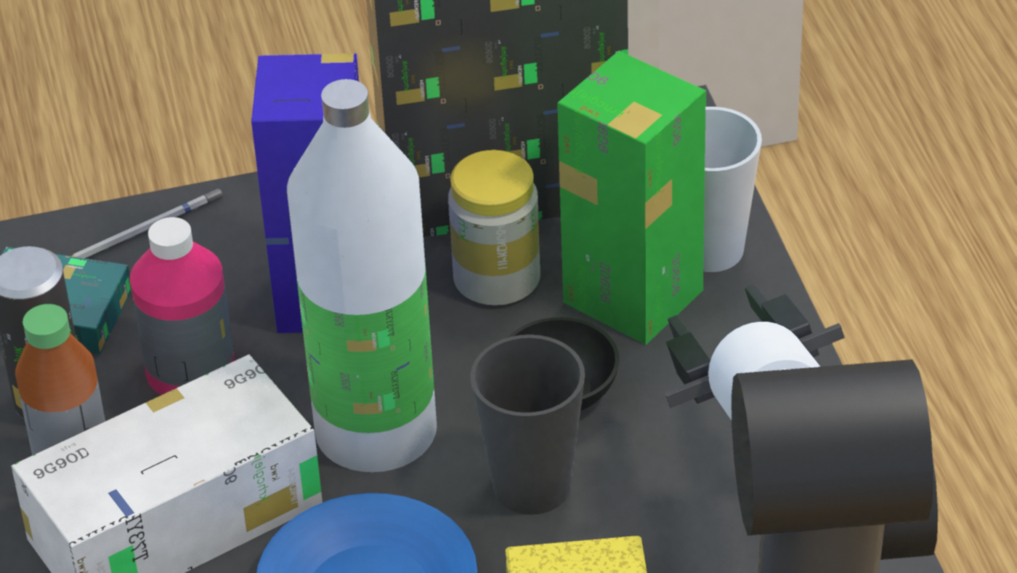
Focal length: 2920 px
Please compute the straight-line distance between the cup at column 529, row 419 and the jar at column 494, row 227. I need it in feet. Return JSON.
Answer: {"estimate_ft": 0.7}
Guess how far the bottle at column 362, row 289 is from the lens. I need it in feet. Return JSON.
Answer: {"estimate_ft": 6.4}
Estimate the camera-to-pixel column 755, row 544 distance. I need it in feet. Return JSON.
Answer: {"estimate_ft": 6.6}
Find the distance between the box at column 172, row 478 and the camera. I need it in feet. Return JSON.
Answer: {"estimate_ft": 6.5}
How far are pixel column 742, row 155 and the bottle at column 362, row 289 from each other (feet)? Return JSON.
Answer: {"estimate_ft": 1.2}
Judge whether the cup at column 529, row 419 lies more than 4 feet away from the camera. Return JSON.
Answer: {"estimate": true}
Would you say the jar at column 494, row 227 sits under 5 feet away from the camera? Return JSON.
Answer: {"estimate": false}
